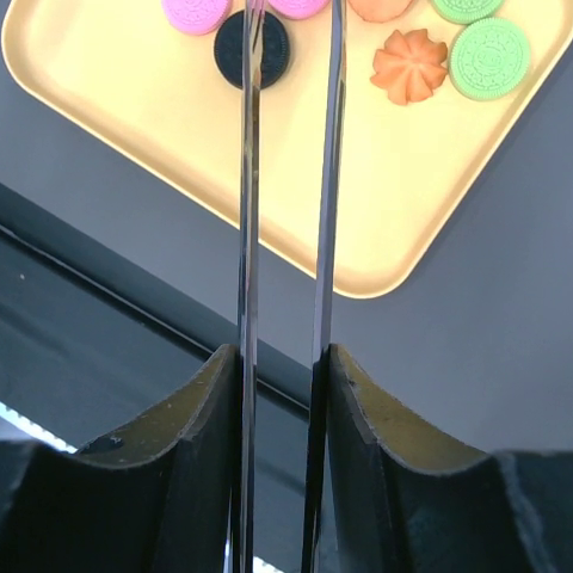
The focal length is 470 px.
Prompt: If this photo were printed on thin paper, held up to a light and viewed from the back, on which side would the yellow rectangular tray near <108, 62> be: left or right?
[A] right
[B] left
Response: A

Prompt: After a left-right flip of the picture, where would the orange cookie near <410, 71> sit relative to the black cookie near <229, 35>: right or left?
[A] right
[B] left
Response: B

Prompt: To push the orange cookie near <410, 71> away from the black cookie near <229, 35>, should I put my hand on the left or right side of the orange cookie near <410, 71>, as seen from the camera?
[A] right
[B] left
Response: B

